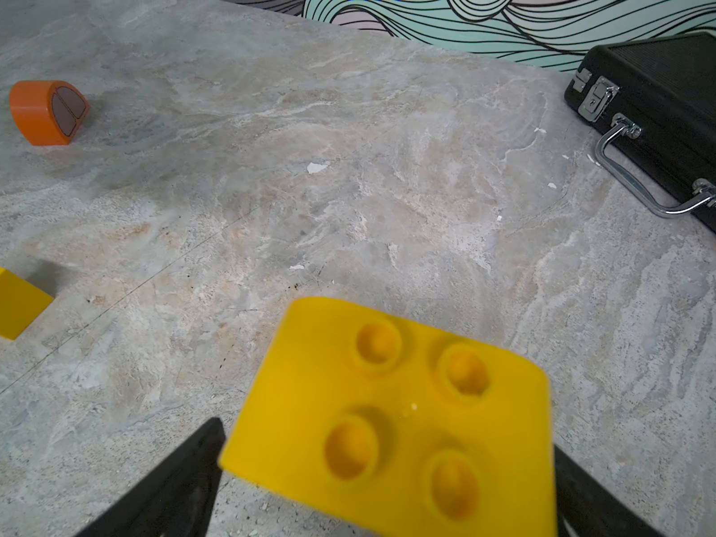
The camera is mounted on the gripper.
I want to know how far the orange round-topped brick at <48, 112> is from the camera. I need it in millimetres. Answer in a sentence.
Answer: In this image, the depth of the orange round-topped brick at <48, 112> is roughly 287 mm.
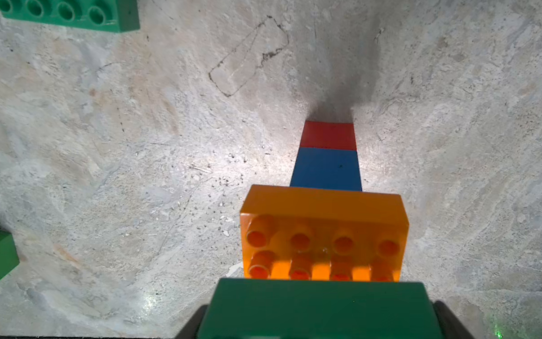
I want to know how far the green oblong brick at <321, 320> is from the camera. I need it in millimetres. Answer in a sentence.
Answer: In this image, the depth of the green oblong brick at <321, 320> is roughly 82 mm.
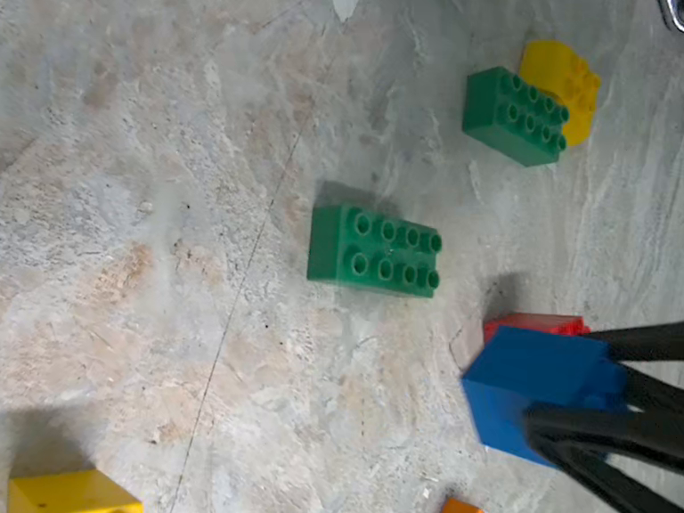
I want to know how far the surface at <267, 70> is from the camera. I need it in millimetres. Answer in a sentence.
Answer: In this image, the depth of the surface at <267, 70> is roughly 261 mm.
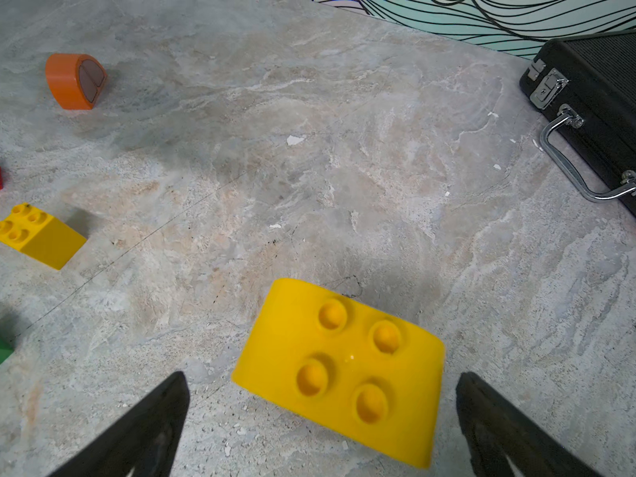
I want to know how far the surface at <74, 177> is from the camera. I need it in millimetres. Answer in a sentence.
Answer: In this image, the depth of the surface at <74, 177> is roughly 279 mm.
